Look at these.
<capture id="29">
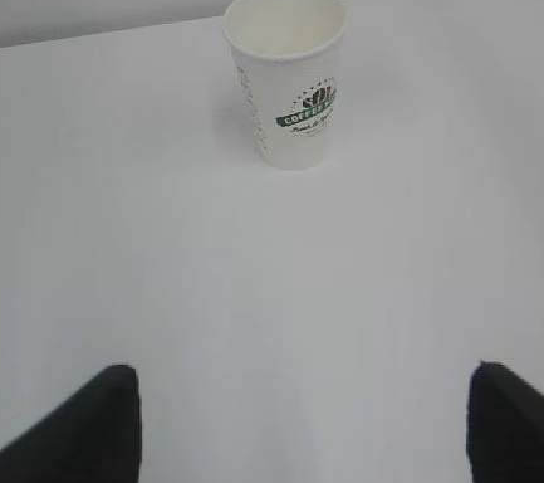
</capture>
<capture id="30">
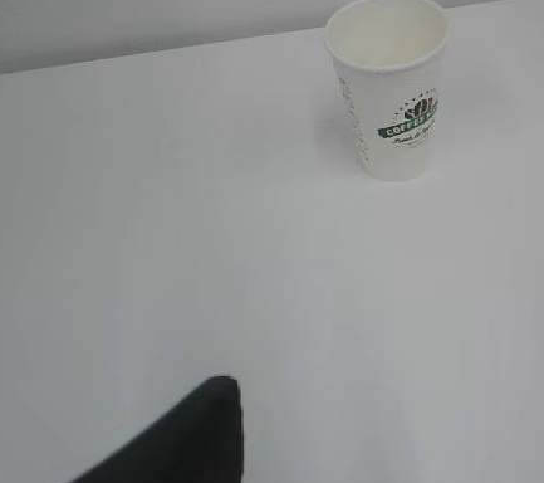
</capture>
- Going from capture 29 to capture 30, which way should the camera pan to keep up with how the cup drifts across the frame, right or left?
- right
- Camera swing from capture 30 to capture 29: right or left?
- right
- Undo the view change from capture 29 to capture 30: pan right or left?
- right
